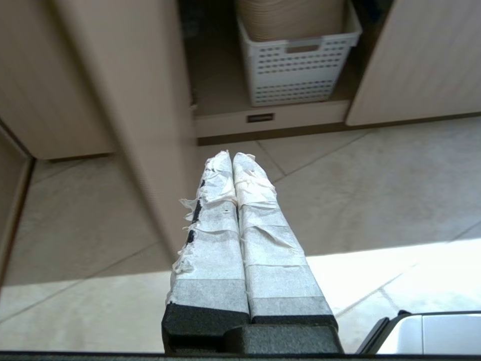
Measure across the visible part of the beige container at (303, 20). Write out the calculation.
Physical size: about 23.9 cm
Edge pixels: (241, 20), (342, 20)
Apparent size = 342 - 241 = 101 px
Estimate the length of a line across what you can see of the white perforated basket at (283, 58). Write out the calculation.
Physical size: about 24.1 cm
Edge pixels: (244, 65), (350, 47)
Apparent size = sqrt((350 - 244)^2 + (65 - 47)^2) = 108 px
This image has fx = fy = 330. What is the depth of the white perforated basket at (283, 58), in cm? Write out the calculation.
Depth = focal length * physical size / apparent size = 330 * 24.1 / 108 = 73.6 cm
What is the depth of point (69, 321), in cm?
69.3
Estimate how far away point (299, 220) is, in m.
0.781
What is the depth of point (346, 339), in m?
0.638
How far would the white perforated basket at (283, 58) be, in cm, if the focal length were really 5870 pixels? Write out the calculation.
Depth = focal length * physical size / apparent size = 5870 * 24.1 / 108 = 1309.9 cm
